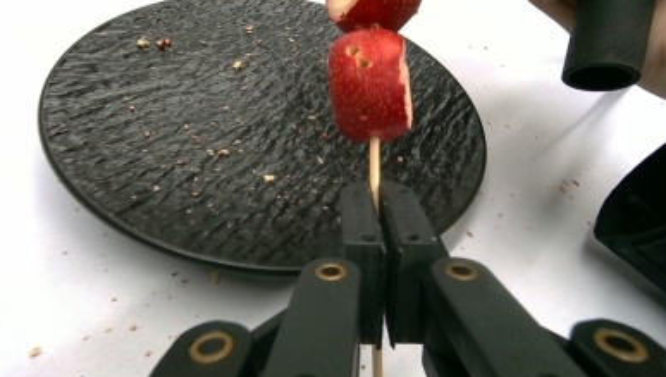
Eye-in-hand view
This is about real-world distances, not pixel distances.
Point x=76, y=45 is how far from point x=80, y=271?

4.5 inches

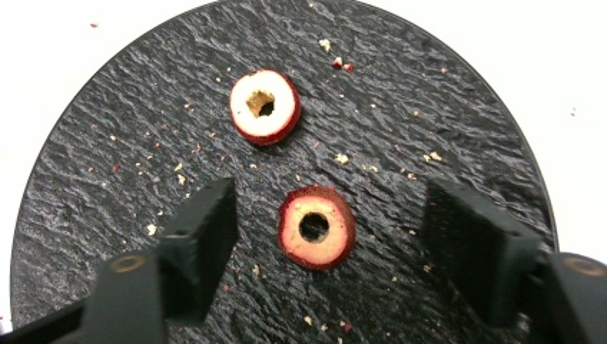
Point x=327, y=111 is how far from point x=259, y=199?

1.9 inches

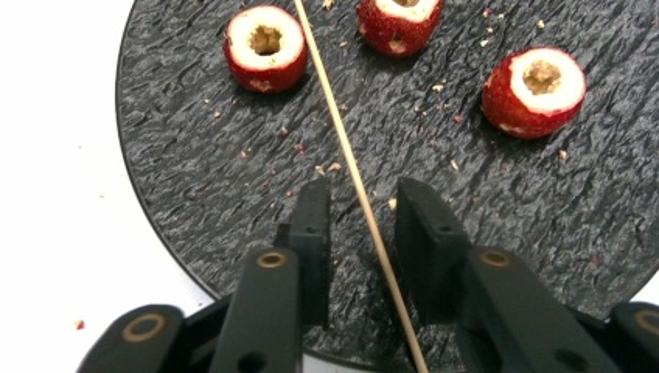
Point x=243, y=338 is how far from point x=568, y=72?

5.0 inches

